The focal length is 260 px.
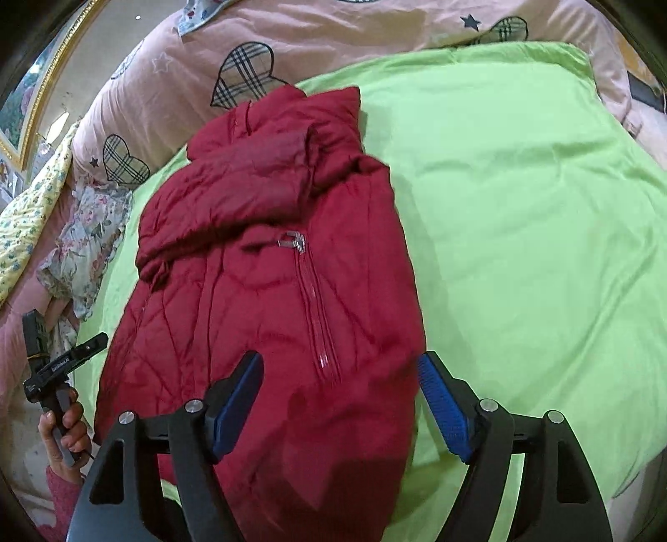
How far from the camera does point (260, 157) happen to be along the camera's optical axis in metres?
0.278

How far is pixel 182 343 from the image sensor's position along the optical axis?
0.268 metres

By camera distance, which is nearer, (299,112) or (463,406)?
(463,406)

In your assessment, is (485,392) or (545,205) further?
(545,205)

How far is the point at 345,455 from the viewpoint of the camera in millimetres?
126

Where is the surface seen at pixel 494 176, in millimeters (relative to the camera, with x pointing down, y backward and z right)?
(-113, -214, 162)

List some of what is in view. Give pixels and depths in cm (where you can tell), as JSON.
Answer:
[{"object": "green sheet", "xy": [520, 217], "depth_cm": 18.7}, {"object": "gold-framed mirror", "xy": [37, 96]}]

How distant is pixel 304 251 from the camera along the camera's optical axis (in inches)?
9.45

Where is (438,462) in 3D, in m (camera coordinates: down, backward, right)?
(0.121, -0.136, 0.069)

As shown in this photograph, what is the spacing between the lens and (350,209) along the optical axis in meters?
0.224

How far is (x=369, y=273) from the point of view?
17.9 cm

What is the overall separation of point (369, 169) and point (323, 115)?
11.7cm

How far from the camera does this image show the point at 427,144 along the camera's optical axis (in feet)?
0.883

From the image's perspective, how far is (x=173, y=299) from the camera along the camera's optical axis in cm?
30.1

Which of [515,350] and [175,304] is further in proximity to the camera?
[175,304]

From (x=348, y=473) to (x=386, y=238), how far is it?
16.2cm

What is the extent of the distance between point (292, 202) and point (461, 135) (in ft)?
0.736

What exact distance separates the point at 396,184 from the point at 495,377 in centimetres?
21.6
